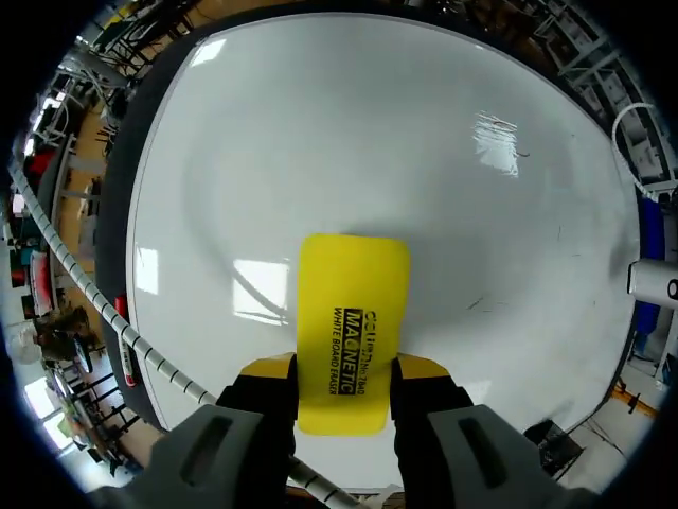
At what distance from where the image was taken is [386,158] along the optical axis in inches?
5.85

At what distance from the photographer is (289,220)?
0.15 m

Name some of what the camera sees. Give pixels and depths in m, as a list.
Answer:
- yellow eraser (352, 308): 0.088 m

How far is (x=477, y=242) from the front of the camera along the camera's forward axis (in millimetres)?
149

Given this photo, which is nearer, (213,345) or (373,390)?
(373,390)

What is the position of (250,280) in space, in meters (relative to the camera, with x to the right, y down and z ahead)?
(-0.070, 0.015, 0.155)

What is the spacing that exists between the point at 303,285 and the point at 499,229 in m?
0.16

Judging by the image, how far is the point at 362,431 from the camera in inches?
3.58

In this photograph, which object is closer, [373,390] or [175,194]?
[373,390]

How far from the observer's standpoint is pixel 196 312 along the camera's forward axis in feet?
0.52

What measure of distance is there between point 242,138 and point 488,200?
0.21 meters

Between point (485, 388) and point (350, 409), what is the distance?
0.15m

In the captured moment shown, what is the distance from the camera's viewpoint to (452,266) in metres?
0.15

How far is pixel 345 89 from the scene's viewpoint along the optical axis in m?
0.15

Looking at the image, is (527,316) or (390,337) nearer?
(390,337)

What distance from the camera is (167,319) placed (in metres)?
0.16

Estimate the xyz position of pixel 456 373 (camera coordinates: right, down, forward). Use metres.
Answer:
(0.094, 0.096, 0.153)
